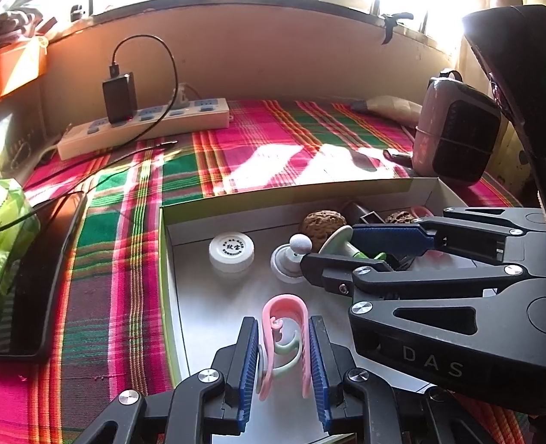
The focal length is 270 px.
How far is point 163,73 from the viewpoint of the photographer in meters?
0.400

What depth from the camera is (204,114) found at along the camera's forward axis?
321 millimetres

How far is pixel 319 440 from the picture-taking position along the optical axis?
90 millimetres

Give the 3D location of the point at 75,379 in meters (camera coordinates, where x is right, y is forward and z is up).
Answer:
(-0.114, 0.098, -0.082)

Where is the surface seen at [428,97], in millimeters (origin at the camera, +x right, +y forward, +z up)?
(172, 239, 148)

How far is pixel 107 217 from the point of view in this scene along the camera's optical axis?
0.195 metres

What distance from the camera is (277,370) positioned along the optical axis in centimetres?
10.8

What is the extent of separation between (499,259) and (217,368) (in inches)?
5.31

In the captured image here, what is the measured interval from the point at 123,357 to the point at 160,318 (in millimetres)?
32

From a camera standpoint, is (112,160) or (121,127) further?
(121,127)

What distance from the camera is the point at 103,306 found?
13.7cm

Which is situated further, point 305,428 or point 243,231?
point 243,231

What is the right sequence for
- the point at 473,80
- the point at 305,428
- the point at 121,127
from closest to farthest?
the point at 305,428 < the point at 121,127 < the point at 473,80

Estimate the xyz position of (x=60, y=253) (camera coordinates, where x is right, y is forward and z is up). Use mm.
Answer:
(-159, 151, -17)

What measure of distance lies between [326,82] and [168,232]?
1.536 ft

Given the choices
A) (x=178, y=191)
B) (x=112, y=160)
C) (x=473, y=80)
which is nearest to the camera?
(x=178, y=191)

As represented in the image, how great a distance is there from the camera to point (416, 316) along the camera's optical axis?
6.7cm

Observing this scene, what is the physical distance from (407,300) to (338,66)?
20.87 inches

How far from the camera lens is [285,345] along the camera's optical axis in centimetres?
11.2

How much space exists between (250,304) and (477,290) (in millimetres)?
116

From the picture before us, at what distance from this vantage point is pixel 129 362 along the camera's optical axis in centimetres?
11.2

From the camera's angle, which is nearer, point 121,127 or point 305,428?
point 305,428

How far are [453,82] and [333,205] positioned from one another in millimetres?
212
